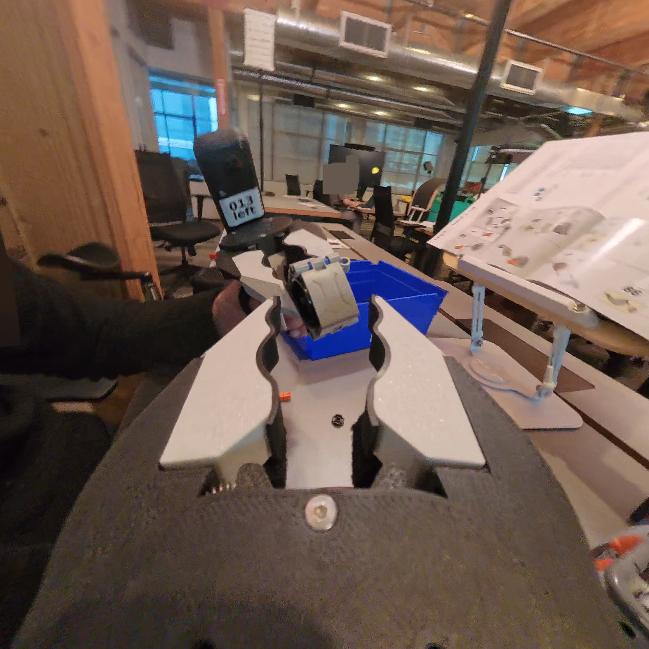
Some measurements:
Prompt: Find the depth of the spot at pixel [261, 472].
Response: about 59 mm

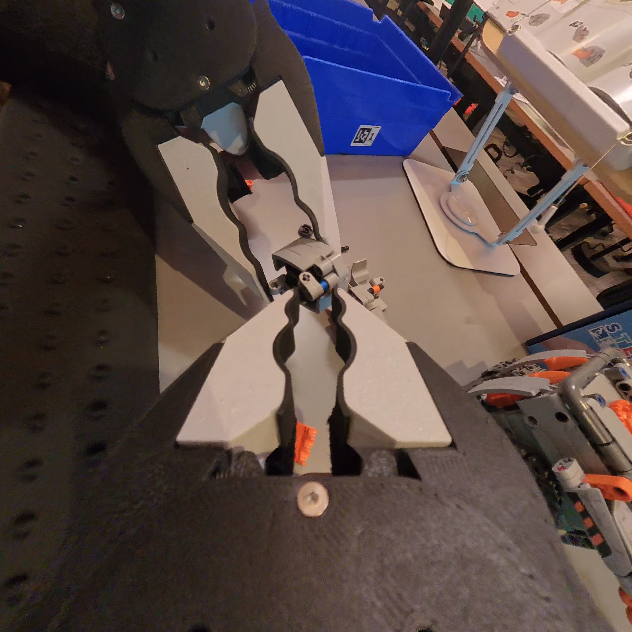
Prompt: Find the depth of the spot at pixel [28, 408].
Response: about 133 mm

